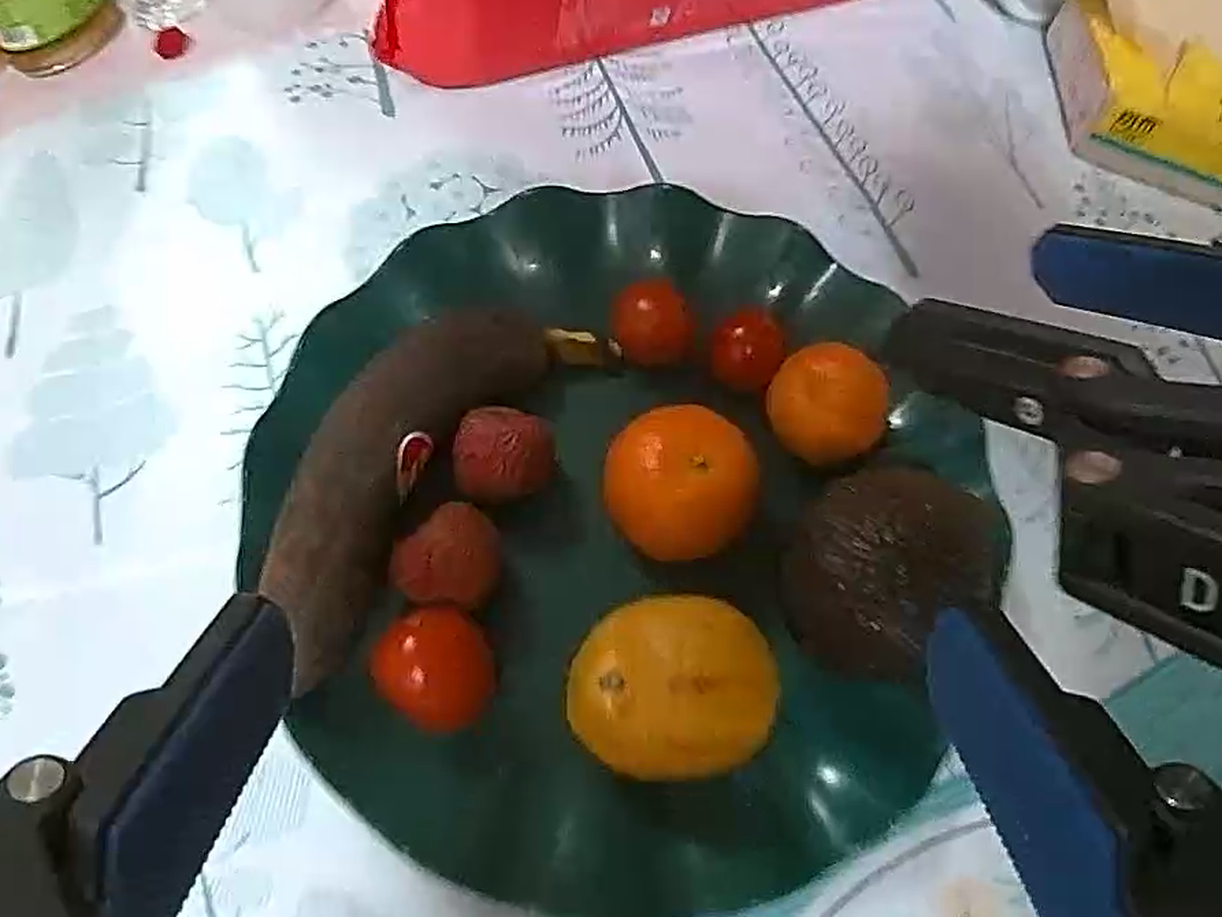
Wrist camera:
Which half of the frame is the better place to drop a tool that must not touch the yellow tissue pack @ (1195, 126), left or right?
left
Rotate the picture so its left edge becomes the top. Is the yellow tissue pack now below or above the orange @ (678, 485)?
below
